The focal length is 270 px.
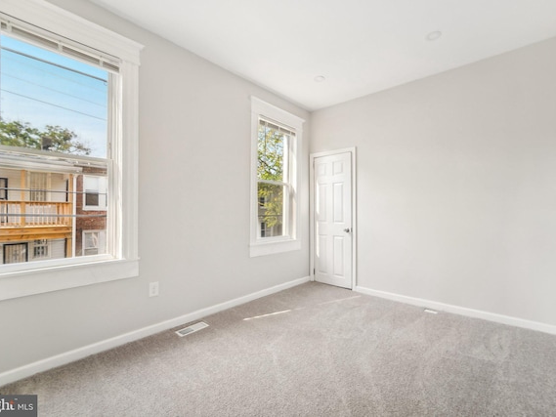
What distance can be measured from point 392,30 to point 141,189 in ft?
8.77

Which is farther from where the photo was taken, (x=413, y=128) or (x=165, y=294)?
(x=413, y=128)

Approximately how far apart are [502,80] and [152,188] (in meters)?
3.65

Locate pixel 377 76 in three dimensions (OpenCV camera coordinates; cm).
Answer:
(121, -160, 328)

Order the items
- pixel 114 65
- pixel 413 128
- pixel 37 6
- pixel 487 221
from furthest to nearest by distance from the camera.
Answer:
pixel 413 128, pixel 487 221, pixel 114 65, pixel 37 6

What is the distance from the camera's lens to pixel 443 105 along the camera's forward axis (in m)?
3.16

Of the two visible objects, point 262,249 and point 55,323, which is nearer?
point 55,323

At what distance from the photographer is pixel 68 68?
84.1 inches

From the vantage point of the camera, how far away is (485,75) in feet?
9.42

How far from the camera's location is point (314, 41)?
2.62 meters

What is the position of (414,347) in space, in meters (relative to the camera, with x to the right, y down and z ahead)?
(1.16, 1.18, 2.29)

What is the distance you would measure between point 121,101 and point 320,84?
91.3 inches

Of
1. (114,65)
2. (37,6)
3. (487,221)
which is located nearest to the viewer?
(37,6)

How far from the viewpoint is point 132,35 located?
7.87 feet

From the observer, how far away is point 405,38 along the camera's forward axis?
8.36 feet

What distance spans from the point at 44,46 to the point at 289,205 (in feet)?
10.1

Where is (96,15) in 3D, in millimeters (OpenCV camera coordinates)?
(-1438, -1532, 2183)

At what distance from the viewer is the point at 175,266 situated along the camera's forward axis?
2.69m

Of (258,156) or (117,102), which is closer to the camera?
(117,102)

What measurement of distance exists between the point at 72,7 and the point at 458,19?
10.1 ft

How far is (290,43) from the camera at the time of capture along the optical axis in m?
2.66

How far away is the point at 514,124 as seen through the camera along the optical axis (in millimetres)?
2707

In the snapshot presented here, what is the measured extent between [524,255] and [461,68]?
210cm
